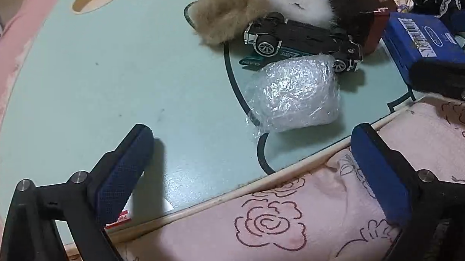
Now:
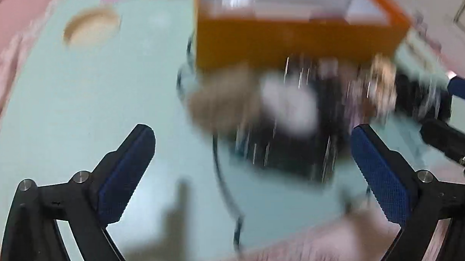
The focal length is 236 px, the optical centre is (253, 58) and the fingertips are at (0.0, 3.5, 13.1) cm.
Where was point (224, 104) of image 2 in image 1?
[227, 3]
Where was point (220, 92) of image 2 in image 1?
out of view
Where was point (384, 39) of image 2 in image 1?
out of view
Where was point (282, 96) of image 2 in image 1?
out of view
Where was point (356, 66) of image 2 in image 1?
out of view
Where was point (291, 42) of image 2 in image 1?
out of view
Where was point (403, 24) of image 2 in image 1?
out of view
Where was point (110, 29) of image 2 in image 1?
out of view
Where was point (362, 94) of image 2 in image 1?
out of view
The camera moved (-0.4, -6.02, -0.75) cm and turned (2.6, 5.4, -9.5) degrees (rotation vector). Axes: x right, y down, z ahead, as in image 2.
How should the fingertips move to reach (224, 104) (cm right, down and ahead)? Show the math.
In image 1: (227, 3)
Lens distortion: small
Corrected for the turn = (227, 3) rotated by (-2.6, -5.4, 9.5) degrees = (213, 8)
Parallax in y = 8 - 104 = -96 px
Pixels from centre = 8 - 58 = -50 px
Depth = (focal length · move down - pixels from centre · move ahead) / parallax = (236 · (-6.02) - (-50) · (-0.75)) / (-96) = (-1420.72 - 37.5) / (-96) = -1458.22 / (-96) = 15.2 cm
Right of the camera = (x - centre x) · depth / focal length = (224 - 253) · 15.2 / 236 = -1.9 cm
Down from the camera = (y - centre y) · depth / focal length = (104 - 58) · 15.2 / 236 = 3.0 cm
Offset = (right, down, depth) - fingertips = (-1.9, 3.0, 15.2) - (0.0, 3.5, 13.1) = (-1.9, -0.5, 2.1) cm
Between the fingers? no
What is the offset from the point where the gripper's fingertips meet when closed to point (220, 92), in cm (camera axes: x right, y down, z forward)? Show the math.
In image 1: out of view, so can't triangulate
Estimated depth ≈ 14.3 cm
Right of the camera = (x - centre x) · depth / focal length = (220 - 253) · 14.3 / 236 = -2.0 cm
Down from the camera = (y - centre y) · depth / focal length = (92 - 58) · 14.3 / 236 = 2.1 cm
Offset = (right, down, depth) - fingertips = (-2.0, 2.1, 14.3) - (0.0, 3.5, 13.1) = (-2.0, -1.4, 1.2) cm
Between the fingers? no
